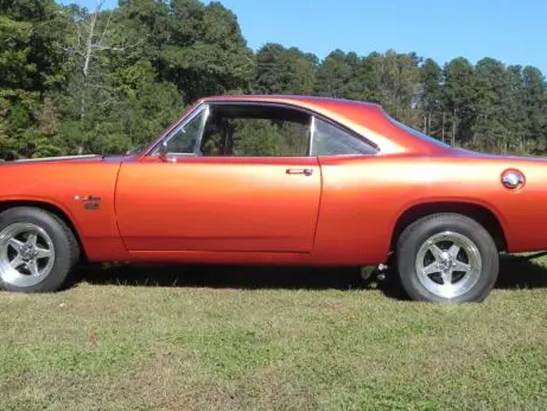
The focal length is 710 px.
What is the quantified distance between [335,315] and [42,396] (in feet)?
6.82

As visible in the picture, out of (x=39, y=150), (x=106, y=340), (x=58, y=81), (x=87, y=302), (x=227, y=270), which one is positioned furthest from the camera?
(x=58, y=81)

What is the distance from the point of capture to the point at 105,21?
46060mm

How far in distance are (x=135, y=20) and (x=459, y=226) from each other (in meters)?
65.2

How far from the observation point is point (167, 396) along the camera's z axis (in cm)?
331

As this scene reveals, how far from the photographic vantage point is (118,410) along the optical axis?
314cm

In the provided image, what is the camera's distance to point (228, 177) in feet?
16.6

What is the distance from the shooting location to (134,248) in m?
5.25

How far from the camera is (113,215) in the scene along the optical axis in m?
5.16

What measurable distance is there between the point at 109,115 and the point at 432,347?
35560 millimetres

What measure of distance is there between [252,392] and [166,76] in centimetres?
6641

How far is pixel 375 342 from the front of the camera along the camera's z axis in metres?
4.12

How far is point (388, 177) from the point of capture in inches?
197

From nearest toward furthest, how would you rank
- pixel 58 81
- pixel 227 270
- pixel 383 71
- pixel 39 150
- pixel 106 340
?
1. pixel 106 340
2. pixel 227 270
3. pixel 39 150
4. pixel 58 81
5. pixel 383 71

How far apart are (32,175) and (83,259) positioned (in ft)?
2.48

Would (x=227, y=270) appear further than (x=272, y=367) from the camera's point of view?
Yes

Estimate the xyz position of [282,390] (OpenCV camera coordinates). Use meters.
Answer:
(0.04, 0.87, 3.39)

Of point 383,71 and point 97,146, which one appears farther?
point 383,71

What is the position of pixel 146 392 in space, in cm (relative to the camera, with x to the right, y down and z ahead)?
(-59, 87, 334)

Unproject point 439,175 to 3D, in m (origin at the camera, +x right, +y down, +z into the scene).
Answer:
(1.16, -0.21, 4.99)

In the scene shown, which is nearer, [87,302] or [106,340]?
[106,340]

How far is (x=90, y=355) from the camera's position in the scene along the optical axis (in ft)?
12.5

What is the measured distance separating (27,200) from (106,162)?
25.9 inches
